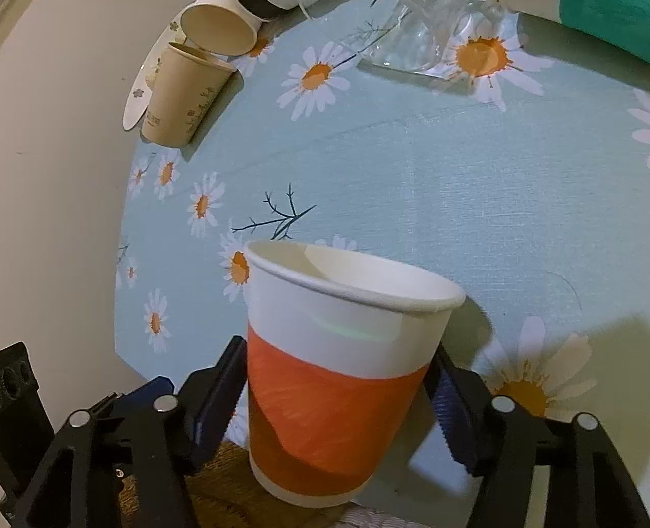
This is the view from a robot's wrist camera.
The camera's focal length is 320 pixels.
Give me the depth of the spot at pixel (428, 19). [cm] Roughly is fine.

13

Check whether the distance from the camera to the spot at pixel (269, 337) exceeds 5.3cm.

Yes.

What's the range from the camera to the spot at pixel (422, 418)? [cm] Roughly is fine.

12

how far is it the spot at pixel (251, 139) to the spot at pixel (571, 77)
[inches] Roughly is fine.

8

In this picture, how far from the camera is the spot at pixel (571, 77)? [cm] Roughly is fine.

9

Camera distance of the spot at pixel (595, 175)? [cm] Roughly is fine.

8

